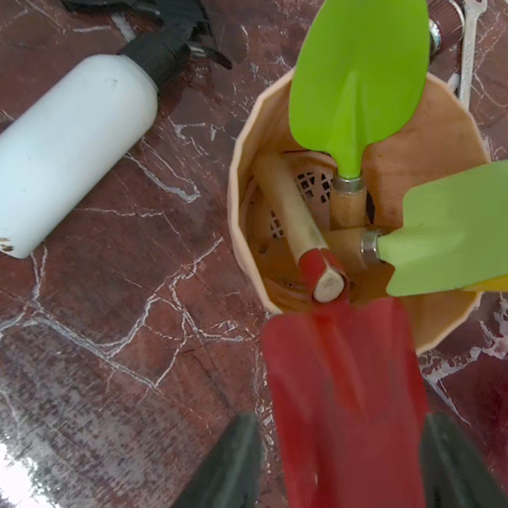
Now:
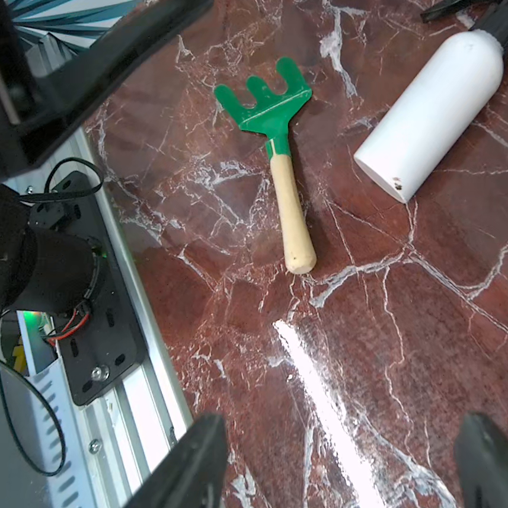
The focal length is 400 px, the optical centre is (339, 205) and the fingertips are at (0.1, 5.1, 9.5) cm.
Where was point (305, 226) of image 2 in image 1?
out of view
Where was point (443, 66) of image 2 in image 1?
[75, 100]
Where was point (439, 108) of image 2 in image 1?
[69, 154]
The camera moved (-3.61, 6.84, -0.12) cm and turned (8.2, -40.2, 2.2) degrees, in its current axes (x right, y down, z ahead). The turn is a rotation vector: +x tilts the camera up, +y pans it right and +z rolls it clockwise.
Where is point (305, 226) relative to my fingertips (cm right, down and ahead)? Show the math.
In image 1: out of view, so can't triangulate
Depth by eye ≈ 29.4 cm
Right of the camera = (x − centre x) × depth ÷ focal length = (305 − 339) × 29.4 ÷ 400 = -2.5 cm
Down from the camera = (y − centre y) × depth ÷ focal length = (226 − 205) × 29.4 ÷ 400 = 1.5 cm
Offset = (right, down, depth) − fingertips = (-2.5, 1.5, 29.4) − (0.1, 5.1, 9.5) = (-2.6, -3.6, 19.9) cm
Between the fingers? no
